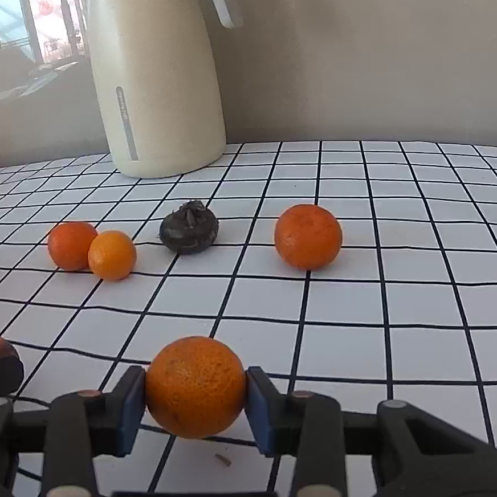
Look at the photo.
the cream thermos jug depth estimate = 0.38 m
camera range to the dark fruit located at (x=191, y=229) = 0.30 m
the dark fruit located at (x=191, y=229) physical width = 0.04 m
